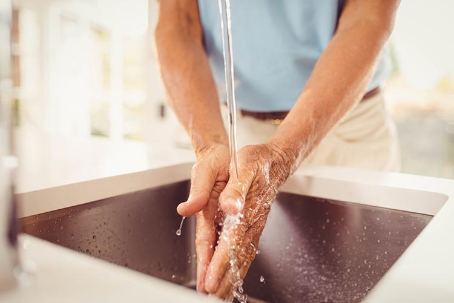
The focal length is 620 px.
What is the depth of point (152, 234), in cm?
97.1
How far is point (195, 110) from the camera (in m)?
1.024
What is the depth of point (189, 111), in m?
1.030
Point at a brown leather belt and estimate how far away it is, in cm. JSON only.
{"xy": [282, 114], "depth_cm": 123.8}
